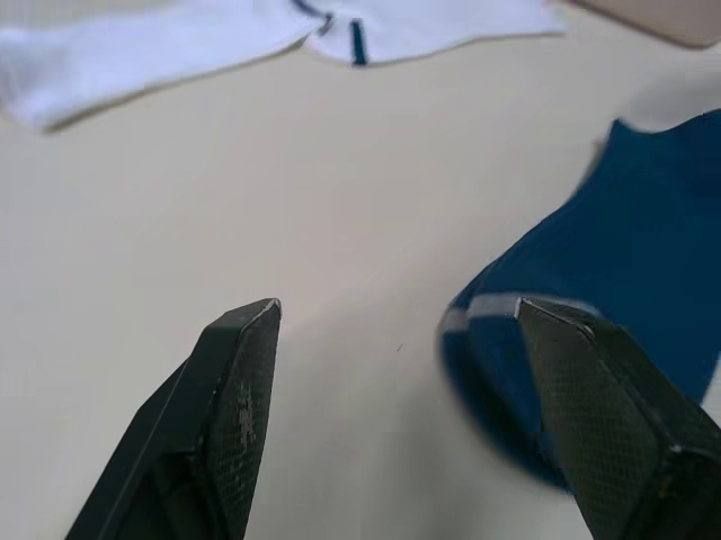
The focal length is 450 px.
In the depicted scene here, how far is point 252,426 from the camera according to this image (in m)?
0.074

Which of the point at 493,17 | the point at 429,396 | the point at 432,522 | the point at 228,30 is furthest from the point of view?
the point at 493,17

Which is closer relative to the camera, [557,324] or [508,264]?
[557,324]

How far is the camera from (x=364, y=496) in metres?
0.115

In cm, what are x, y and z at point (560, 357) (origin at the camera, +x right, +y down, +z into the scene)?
(3.6, 1.6, 8.0)

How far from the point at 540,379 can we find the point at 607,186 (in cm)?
15.4

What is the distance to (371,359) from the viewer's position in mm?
148

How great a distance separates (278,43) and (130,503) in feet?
0.886

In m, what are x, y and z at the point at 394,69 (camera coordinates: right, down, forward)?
(0.021, -0.123, 0.275)

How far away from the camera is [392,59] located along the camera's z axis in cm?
27.7

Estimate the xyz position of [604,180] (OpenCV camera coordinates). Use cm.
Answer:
(11.5, -4.2, 21.0)

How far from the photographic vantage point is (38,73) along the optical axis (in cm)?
21.8

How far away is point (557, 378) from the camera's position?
0.269 feet

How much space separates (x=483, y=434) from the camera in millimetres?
135

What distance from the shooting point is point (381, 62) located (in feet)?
0.898

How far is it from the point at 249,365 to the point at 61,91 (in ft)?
0.697

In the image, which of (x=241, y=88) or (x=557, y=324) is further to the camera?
(x=241, y=88)

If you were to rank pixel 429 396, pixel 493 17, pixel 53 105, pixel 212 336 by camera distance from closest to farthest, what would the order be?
pixel 212 336, pixel 429 396, pixel 53 105, pixel 493 17

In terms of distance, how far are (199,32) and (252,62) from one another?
39 millimetres

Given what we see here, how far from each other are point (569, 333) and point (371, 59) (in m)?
0.241

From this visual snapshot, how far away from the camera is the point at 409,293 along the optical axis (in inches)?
6.61

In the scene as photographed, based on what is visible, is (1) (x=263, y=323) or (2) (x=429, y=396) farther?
(2) (x=429, y=396)
